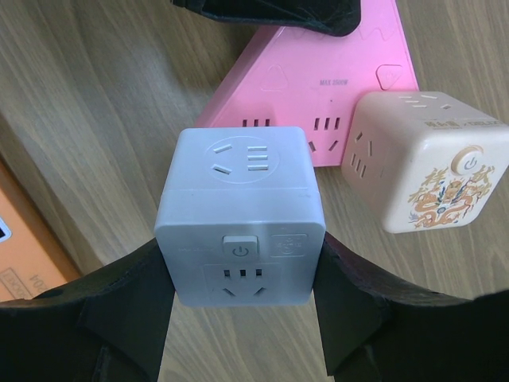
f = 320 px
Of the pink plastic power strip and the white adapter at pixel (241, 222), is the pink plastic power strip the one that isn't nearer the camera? Yes.
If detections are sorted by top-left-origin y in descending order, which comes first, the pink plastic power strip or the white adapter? The white adapter.
